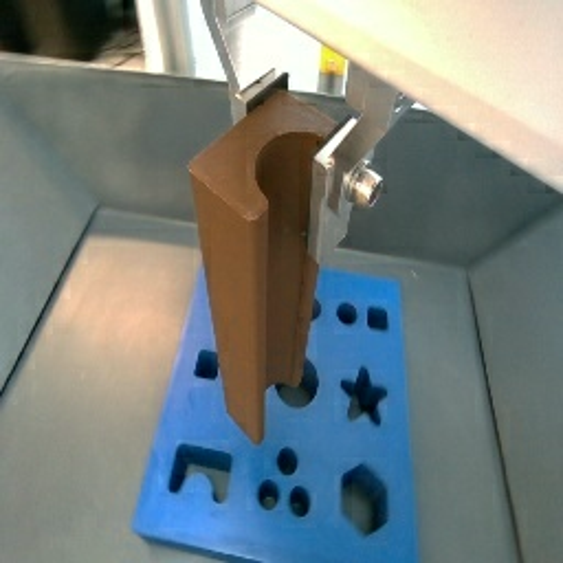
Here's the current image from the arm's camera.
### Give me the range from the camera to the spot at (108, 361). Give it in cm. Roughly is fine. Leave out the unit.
39

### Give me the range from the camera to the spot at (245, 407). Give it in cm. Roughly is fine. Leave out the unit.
18

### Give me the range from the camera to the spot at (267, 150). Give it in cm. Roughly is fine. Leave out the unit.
12

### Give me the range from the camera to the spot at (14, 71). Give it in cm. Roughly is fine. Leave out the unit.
41

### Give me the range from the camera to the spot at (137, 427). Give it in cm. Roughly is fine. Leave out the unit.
36

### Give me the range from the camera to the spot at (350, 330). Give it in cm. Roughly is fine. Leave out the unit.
36

